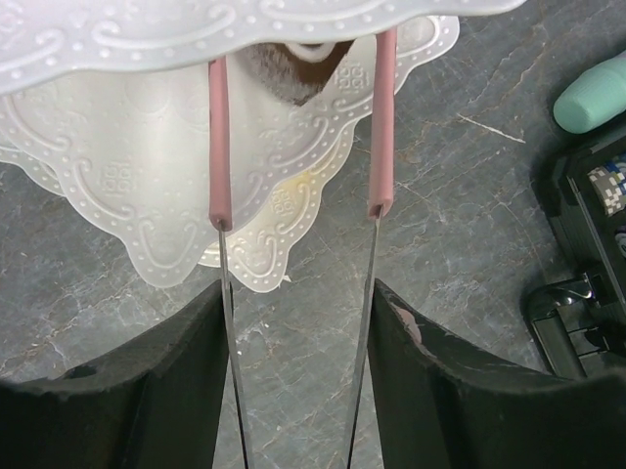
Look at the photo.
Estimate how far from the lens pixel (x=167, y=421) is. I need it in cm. I'd say 8 cm.
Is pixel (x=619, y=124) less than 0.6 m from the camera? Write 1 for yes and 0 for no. 1
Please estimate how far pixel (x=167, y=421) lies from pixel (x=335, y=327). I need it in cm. Best guess: 29 cm.
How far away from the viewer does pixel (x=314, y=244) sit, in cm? Maybe 35 cm.
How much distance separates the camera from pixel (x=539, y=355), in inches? It's 15 in away.
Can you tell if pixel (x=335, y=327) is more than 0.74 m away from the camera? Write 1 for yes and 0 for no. 0
